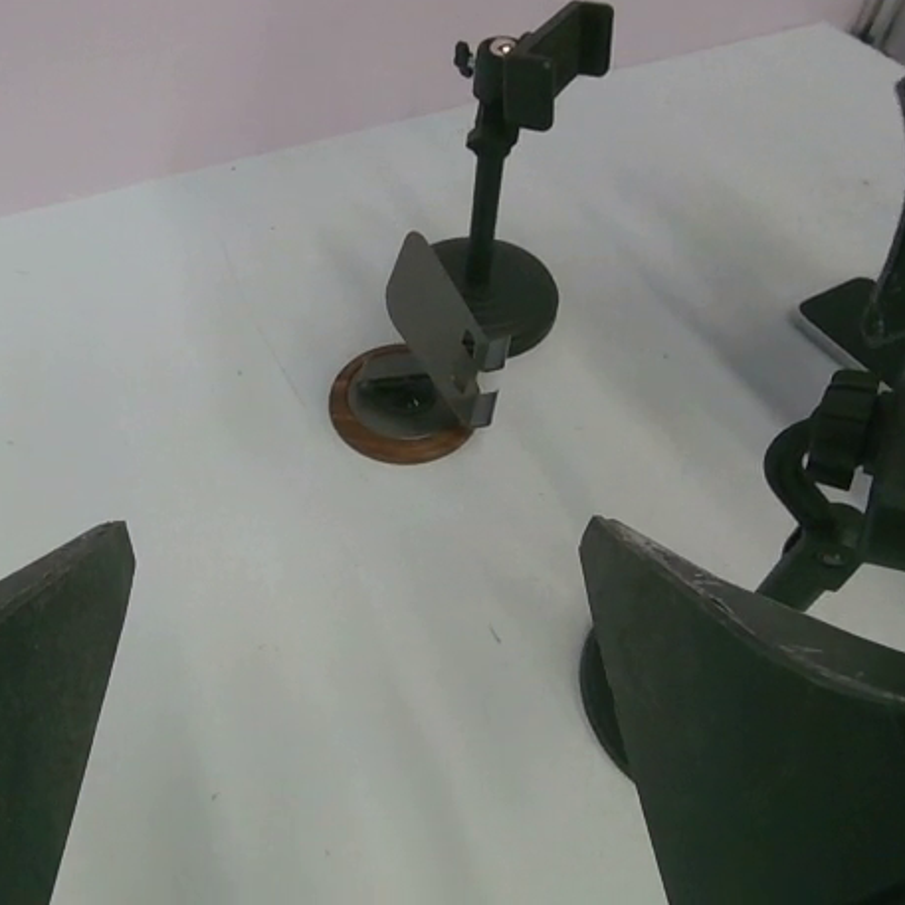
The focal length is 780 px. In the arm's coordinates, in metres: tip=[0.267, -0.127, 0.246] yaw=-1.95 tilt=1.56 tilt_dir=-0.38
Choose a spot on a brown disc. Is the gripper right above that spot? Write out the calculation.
Brown disc: at (438, 444)
Where the gripper would land: (384, 823)
Offset right in the picture ~ 0.035 m
Offset up in the picture ~ 0.202 m
Picture right, in the arm's axes = (cos(yaw), sin(yaw)) = (cos(-1.95), sin(-1.95)) = (-0.370, -0.929)
Picture up, in the arm's axes = (-sin(yaw), cos(yaw)) = (0.929, -0.370)
Move = offset right * picture right + offset up * picture up = 0.035 * (-0.370, -0.929) + 0.202 * (0.929, -0.370) = (0.175, -0.107) m
New position = tip + move = (0.267, -0.127) + (0.175, -0.107) = (0.442, -0.234) m
Length of the move = sqrt(0.175**2 + (-0.107)**2) = 0.205 m
Lined up (within 0.02 m)? 0.205 >= 0.02, so no
